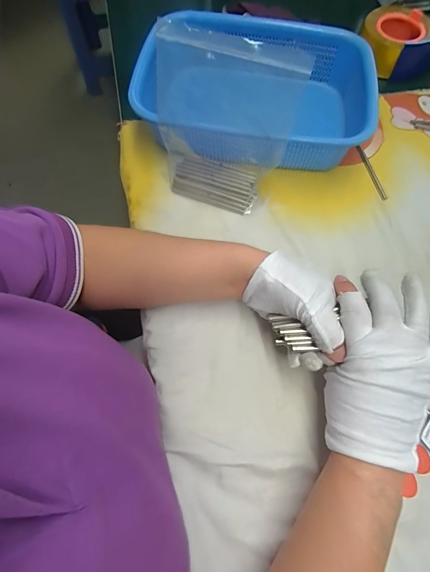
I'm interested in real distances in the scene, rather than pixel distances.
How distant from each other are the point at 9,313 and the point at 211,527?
0.767ft

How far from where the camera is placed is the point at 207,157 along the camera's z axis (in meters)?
0.375

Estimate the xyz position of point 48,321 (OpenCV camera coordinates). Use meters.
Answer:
(-0.118, 0.023, 0.238)

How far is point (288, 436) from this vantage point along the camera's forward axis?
11.51 inches

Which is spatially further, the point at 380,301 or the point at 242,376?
the point at 242,376

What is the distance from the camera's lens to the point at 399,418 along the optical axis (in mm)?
224

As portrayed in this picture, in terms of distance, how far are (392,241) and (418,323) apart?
148 mm

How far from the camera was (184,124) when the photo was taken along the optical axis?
32.9 cm

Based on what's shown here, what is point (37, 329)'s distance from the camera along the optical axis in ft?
0.736

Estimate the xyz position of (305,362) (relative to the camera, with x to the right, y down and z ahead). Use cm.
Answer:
(7.6, 6.0, 25.8)

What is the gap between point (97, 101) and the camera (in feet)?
5.292

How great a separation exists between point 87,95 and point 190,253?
1791 millimetres

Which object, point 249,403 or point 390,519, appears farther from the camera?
point 249,403

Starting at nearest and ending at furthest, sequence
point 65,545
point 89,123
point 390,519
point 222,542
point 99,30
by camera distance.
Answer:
point 65,545 < point 390,519 < point 222,542 < point 99,30 < point 89,123

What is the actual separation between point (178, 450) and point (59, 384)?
132 millimetres

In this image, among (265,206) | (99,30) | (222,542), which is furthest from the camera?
(99,30)

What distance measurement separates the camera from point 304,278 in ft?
0.866

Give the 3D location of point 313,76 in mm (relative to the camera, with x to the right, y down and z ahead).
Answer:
(145, -306, 410)

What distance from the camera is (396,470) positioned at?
221 millimetres

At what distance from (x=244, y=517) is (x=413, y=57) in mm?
599

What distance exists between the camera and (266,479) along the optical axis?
0.284m

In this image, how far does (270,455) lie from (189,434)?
74mm

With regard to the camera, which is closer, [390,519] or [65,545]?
[65,545]
